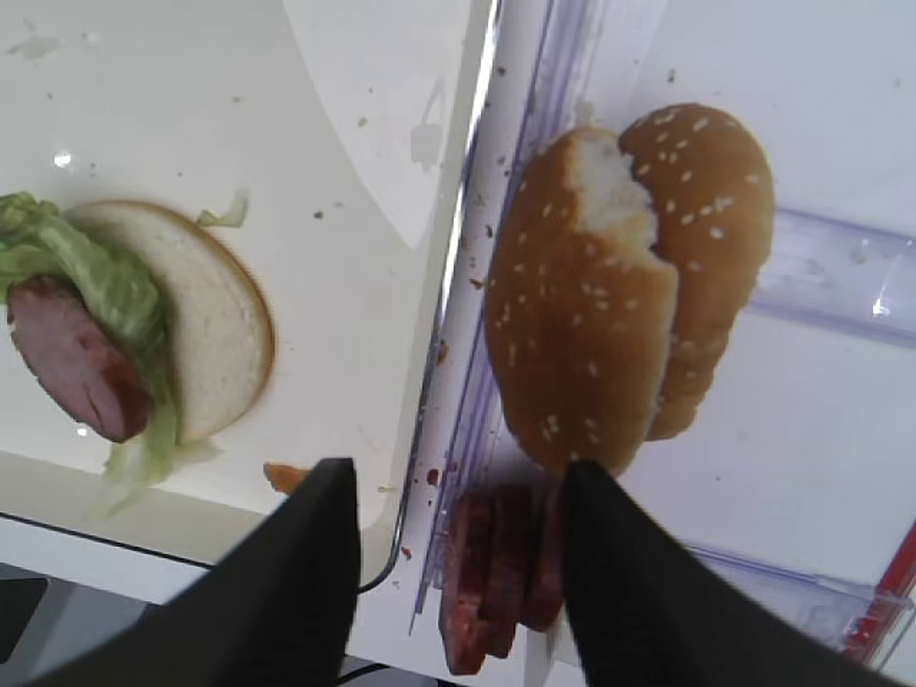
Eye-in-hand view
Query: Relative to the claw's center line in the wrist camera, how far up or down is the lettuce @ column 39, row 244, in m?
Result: 0.019 up
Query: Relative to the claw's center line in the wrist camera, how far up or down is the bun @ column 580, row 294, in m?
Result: 0.029 up
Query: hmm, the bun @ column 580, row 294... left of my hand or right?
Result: right
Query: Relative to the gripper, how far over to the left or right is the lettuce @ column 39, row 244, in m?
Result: 0.124 left
